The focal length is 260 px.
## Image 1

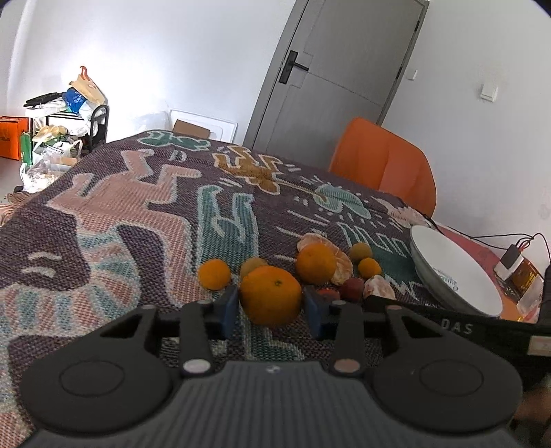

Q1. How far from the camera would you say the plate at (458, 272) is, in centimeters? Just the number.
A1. 36.3

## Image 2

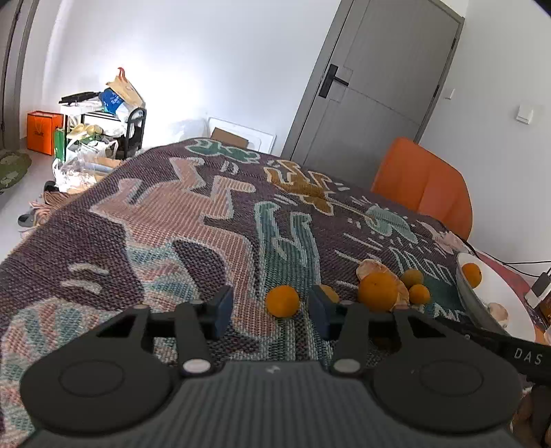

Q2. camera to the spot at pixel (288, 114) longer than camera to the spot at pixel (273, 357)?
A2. yes

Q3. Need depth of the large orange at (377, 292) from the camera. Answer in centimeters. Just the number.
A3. 20.8

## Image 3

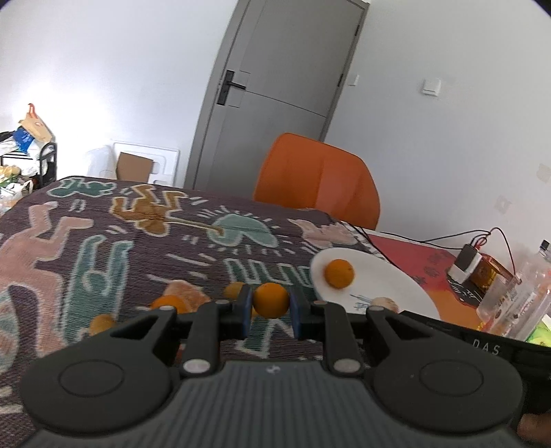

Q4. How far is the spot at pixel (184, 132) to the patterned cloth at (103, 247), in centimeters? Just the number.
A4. 145.0

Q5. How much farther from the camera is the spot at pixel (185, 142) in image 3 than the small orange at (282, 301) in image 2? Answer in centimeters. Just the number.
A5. 136.6

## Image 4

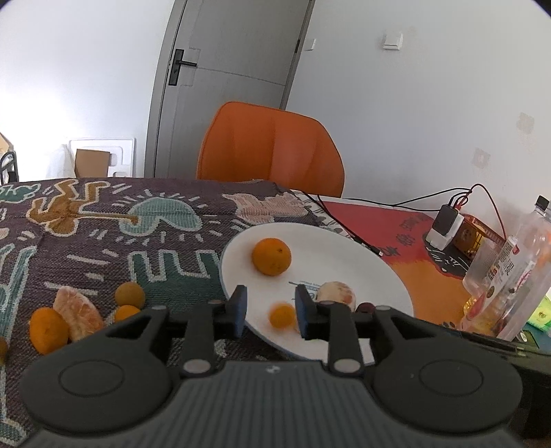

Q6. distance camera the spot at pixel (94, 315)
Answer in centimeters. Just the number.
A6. 16.1

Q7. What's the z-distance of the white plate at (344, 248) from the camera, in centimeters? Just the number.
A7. 32.7

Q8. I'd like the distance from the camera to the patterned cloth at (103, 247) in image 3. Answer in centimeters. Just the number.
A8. 26.8

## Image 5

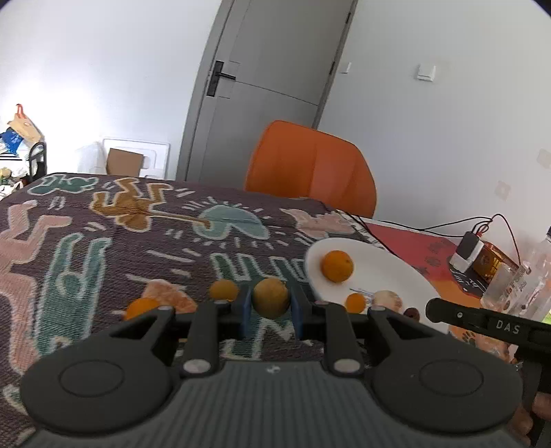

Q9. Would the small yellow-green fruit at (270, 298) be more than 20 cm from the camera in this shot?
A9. no

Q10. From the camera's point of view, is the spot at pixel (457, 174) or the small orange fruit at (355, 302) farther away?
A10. spot at pixel (457, 174)

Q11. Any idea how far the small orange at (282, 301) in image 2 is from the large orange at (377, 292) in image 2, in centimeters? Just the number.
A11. 9.1

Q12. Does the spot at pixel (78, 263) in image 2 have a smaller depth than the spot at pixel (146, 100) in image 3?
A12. yes

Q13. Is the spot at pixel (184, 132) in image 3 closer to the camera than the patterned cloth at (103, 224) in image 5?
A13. no

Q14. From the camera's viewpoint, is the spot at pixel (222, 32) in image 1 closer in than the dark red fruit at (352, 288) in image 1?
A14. no

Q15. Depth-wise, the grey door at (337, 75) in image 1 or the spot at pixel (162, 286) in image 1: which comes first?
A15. spot at pixel (162, 286) in image 1

